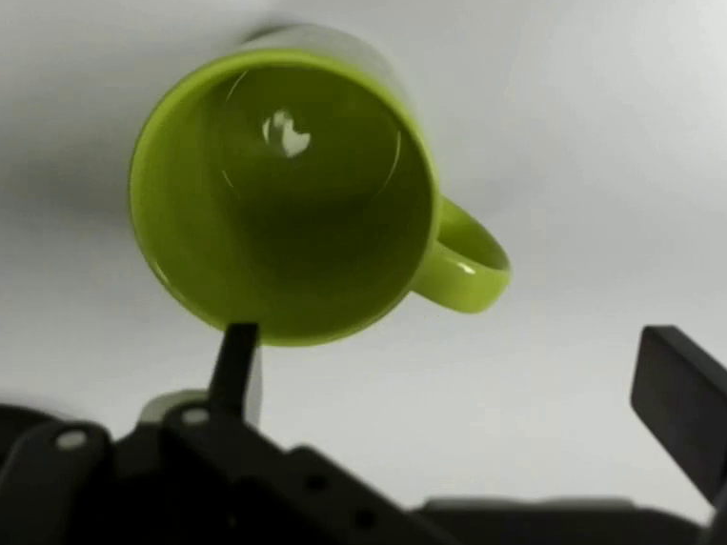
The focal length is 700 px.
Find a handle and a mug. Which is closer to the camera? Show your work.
Handle: at (463, 279), depth: about 21.1 cm
Mug: at (298, 225), depth: about 28.5 cm
Comparison: 21.1 < 28.5
Closer to the camera: handle
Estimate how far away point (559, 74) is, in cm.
26.1
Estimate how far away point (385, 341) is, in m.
0.312
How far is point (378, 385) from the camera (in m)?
0.321
